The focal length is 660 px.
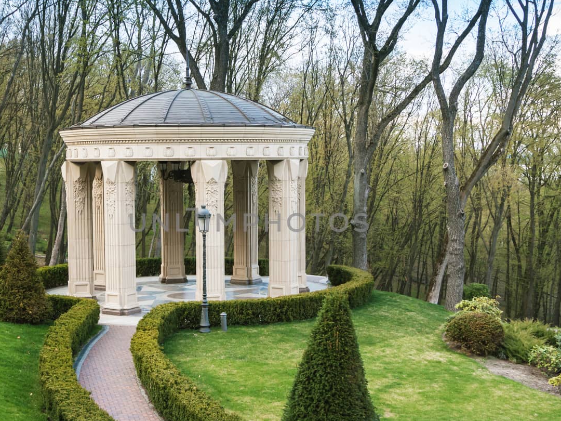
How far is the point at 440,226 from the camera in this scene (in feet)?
136

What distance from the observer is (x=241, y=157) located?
63.9 feet

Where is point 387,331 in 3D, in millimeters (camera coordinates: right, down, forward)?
(3076, 3508, 19147)

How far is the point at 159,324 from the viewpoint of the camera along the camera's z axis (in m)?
16.2

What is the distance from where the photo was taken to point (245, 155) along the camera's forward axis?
19.5m

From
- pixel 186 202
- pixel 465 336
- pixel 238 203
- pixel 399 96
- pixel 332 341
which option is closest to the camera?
pixel 332 341

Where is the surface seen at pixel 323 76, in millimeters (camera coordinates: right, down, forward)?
(2440, -7605, 37569)

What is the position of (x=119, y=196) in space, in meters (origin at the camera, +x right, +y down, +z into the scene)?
(-4.74, -0.41, 19.18)

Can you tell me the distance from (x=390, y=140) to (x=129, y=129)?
80.5 feet

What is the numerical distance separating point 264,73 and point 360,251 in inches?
464

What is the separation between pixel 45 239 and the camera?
162 feet

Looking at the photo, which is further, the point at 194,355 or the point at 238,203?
the point at 238,203

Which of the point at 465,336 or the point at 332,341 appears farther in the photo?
the point at 465,336

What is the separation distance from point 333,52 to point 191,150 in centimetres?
1875

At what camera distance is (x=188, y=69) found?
23.0 m

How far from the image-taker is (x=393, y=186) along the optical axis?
40774 millimetres

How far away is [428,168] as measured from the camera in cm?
3938

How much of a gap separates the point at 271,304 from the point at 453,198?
30.9 feet

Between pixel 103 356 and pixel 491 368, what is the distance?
925 cm

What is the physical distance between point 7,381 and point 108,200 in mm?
7499

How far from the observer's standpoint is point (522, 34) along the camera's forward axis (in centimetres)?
2494

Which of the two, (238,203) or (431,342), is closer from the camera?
(431,342)

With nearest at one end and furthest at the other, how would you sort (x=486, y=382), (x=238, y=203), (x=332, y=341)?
(x=332, y=341) < (x=486, y=382) < (x=238, y=203)
